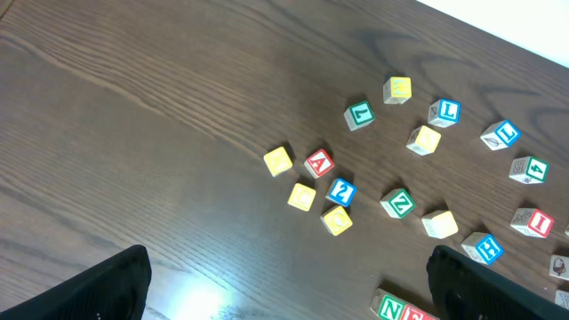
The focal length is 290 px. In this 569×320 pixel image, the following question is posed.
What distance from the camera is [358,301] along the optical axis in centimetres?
40.0

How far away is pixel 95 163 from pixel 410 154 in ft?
1.511

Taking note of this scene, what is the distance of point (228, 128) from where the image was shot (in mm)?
427

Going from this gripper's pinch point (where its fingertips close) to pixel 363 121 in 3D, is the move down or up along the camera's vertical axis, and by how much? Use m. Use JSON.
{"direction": "up", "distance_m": 0.089}

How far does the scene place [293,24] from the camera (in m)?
0.457

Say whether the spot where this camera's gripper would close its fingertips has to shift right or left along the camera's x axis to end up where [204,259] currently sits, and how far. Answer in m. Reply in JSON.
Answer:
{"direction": "left", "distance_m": 0.112}

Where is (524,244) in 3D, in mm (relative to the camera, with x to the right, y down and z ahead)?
(351, 125, 422)

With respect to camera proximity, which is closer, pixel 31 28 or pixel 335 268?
pixel 335 268

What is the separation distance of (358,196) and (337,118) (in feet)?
0.392

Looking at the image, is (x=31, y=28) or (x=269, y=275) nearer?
(x=269, y=275)

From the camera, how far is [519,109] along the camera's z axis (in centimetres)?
45.4

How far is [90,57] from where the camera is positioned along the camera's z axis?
17.06 inches

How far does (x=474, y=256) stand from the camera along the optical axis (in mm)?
406

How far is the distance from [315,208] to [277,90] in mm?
185

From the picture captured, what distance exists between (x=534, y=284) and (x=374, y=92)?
0.363m

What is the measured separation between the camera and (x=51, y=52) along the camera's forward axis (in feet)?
1.416

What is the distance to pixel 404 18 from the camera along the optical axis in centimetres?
46.8

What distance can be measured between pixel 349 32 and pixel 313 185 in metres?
0.252

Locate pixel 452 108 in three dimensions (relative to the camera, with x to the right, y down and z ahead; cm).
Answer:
(24.0, -7.6, 41.6)

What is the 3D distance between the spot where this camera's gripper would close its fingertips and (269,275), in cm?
32.9

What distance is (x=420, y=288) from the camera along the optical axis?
406mm

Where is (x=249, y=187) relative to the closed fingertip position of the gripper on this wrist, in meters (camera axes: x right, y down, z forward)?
(-0.052, 0.005, 0.320)

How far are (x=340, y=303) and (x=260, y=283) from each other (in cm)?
11.4

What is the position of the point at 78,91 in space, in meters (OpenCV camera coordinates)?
(-0.309, -0.103, 0.425)
